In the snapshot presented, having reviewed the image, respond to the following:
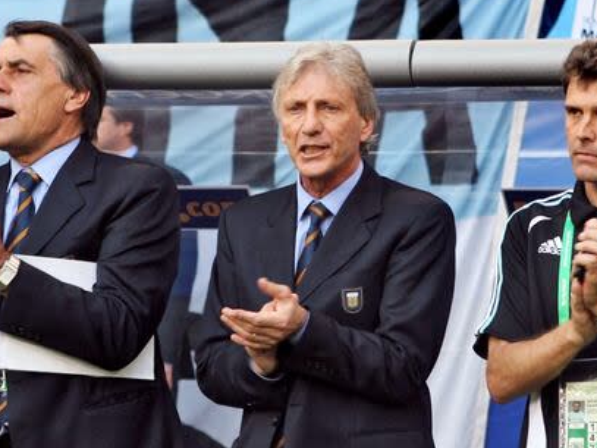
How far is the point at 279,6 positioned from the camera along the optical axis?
13.2 metres

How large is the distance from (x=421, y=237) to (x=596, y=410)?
2.31 feet

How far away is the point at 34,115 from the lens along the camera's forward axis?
832cm

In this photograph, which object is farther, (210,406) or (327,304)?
(210,406)

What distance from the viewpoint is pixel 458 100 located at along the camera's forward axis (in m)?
10.3

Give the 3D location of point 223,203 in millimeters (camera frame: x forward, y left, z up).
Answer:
(11046, 235, 65)

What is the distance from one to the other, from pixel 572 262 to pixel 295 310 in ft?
1.91

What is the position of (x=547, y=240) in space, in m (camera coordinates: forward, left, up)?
(7.67, -0.54, -0.04)

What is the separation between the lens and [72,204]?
809 centimetres

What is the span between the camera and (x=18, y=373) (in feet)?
25.9

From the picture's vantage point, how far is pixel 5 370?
7.94 meters

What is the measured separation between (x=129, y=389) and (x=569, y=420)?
1135mm

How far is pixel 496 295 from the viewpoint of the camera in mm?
7812

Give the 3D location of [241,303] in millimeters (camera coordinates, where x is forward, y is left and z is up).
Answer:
(8022, 131, -181)

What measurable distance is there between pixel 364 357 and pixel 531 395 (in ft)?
1.25

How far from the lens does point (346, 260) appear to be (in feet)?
25.7

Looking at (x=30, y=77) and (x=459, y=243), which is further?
(x=459, y=243)

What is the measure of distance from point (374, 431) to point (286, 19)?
5.68 m

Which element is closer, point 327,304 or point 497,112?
point 327,304

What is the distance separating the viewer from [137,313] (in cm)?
787

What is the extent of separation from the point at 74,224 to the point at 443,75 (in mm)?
1373
